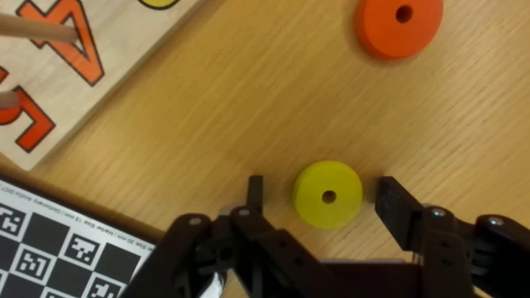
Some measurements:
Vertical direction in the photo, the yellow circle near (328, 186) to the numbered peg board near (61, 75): up.
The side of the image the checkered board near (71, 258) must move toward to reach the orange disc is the right.
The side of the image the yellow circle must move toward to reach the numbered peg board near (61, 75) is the left.
